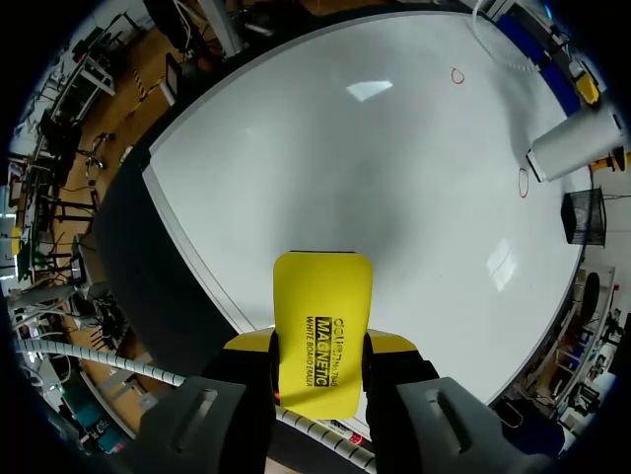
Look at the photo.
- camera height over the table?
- 167 mm
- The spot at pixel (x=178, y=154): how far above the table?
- 0 mm
